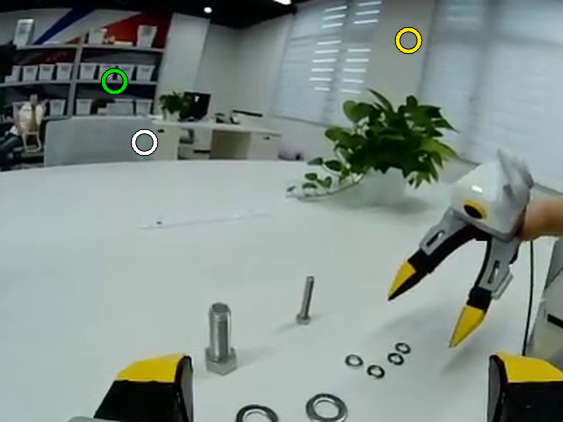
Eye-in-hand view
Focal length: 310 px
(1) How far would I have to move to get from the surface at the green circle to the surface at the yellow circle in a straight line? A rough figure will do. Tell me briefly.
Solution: I get 4.3 metres.
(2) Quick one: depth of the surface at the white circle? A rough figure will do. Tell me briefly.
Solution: 1.4 metres or so.
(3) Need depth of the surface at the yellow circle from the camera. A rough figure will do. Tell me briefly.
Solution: I'd estimate 2.5 metres.
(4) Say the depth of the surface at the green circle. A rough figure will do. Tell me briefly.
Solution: Estimated at 4.2 metres.
